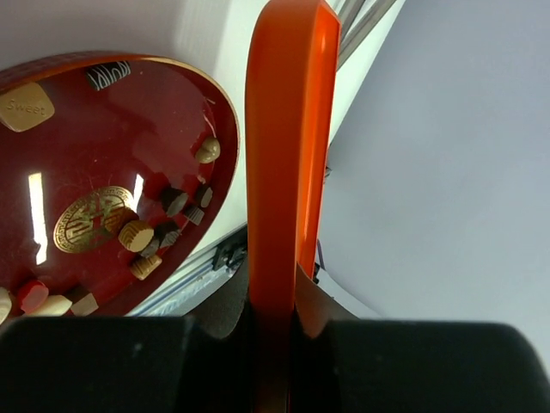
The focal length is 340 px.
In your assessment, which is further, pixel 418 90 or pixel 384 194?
pixel 384 194

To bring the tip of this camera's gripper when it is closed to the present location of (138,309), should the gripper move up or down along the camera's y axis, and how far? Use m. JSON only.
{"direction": "down", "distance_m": 0.120}

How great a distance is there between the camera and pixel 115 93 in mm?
221

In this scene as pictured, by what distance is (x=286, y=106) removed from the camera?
6.2cm

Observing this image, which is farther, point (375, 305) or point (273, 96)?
point (375, 305)

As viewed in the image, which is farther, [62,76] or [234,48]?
[234,48]

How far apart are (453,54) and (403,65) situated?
0.294 feet

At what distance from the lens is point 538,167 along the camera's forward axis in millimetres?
609

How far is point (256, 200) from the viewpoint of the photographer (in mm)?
70

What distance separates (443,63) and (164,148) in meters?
0.574

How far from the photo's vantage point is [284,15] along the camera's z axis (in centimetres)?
6.1

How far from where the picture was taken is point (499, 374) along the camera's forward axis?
30 millimetres

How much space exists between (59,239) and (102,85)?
133mm

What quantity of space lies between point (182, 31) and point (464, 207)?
2.209 feet

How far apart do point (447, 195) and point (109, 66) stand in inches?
27.53

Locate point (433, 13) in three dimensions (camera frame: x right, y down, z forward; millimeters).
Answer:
(287, -355, 607)

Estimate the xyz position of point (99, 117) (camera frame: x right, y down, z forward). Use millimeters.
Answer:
(-118, -61, 223)

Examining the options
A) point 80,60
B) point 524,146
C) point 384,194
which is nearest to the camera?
point 80,60

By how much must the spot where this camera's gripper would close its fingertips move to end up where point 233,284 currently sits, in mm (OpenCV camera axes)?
(-9, 3, -53)

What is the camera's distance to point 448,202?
72.2cm

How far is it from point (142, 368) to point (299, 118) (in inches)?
1.89

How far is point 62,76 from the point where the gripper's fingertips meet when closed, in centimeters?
15.2

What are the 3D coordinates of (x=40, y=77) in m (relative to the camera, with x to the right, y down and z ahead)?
(-0.113, -0.063, 0.161)

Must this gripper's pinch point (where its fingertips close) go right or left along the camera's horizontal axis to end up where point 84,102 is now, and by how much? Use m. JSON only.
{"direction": "left", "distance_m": 0.115}

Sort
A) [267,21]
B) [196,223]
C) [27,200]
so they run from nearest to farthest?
[267,21]
[27,200]
[196,223]

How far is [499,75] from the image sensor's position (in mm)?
589

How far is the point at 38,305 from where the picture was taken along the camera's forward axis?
27.1cm
